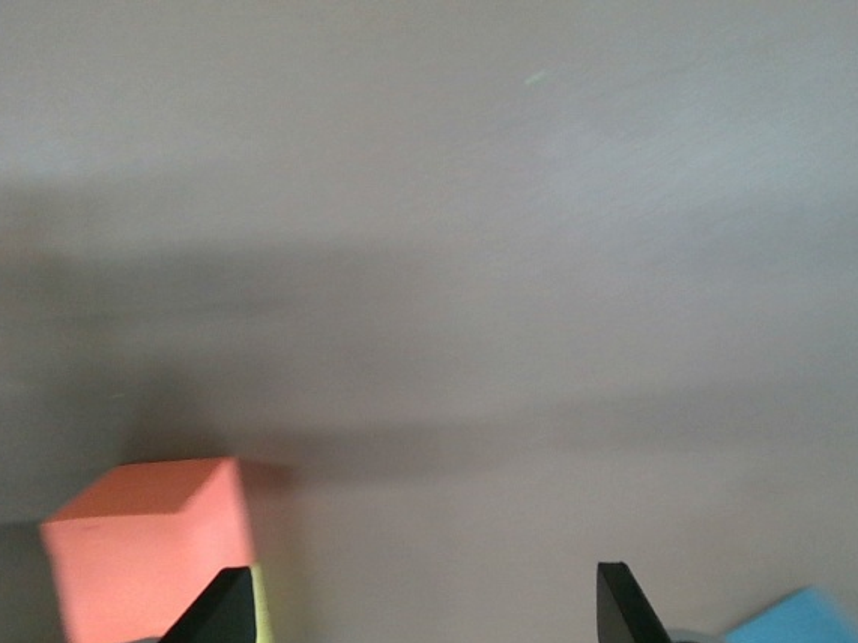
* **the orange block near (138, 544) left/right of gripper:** left
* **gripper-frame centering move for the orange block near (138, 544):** left: 12.6 centimetres; down: 2.6 centimetres
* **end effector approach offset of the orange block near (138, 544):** 7.9 centimetres
